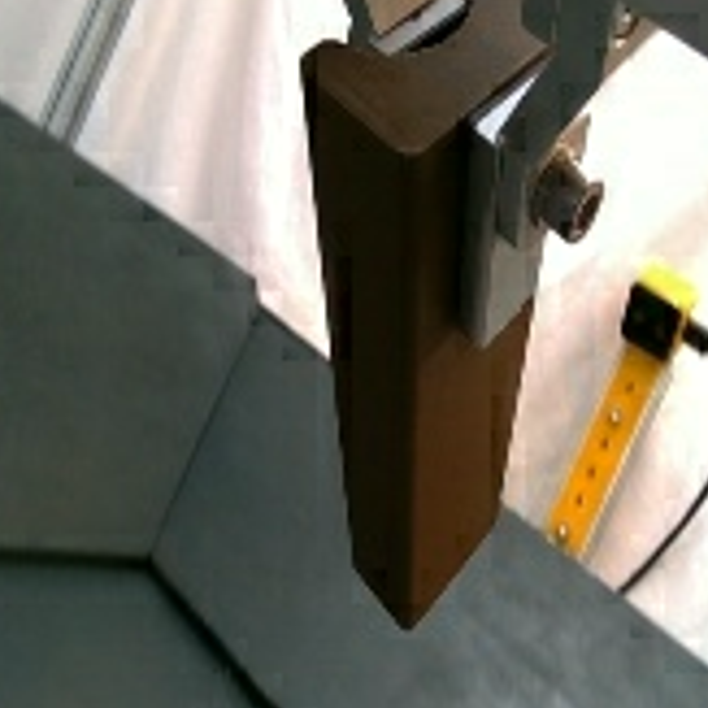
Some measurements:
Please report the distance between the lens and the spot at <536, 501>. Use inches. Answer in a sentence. Looking through the camera, the spot at <536, 501> is about 22.2 in away.
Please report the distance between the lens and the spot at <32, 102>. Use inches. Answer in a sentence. Looking through the camera, the spot at <32, 102> is about 37.7 in away.
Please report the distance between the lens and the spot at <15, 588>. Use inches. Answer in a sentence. Looking through the camera, the spot at <15, 588> is about 14.5 in away.
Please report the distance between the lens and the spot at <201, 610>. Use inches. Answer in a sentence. Looking through the camera, the spot at <201, 610> is about 17.2 in away.
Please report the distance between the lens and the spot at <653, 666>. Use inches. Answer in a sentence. Looking through the camera, the spot at <653, 666> is about 16.2 in away.
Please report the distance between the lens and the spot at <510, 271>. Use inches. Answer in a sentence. Looking through the camera, the spot at <510, 271> is about 6.3 in away.
